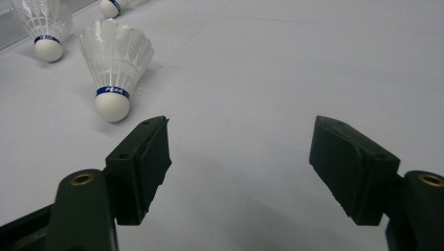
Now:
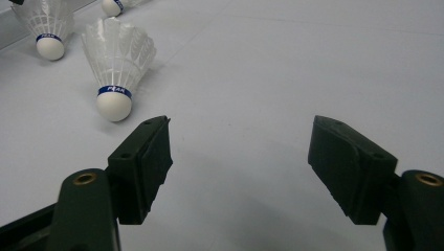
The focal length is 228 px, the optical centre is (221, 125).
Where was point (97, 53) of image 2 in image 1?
[95, 55]
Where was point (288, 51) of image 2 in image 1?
[284, 51]
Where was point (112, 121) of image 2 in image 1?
[110, 122]
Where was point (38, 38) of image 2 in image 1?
[36, 39]
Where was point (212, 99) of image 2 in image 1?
[209, 99]
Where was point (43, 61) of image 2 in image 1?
[41, 62]
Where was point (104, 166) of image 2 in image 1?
[101, 167]
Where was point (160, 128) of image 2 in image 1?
[159, 128]
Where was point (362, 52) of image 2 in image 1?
[357, 52]
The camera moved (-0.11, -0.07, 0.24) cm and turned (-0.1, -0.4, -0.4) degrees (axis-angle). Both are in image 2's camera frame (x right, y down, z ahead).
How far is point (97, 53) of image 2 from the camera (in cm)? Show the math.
Same point in image 1: (95, 55)
Lens distortion: small
Corrected for the turn = (95, 55) rotated by (0.1, 0.4, 0.4) degrees = (97, 54)
Disparity in y = 54 - 53 = 1 px, too small to triangulate
Estimated depth ≈ 17.9 cm
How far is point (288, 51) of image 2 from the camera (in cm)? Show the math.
Same point in image 1: (284, 51)
Lens distortion: small
Corrected for the turn = (284, 51) rotated by (0.1, 0.4, 0.4) degrees = (286, 51)
Disparity in x = 286 - 288 = -2 px, too small to triangulate
Estimated depth ≈ 22.5 cm
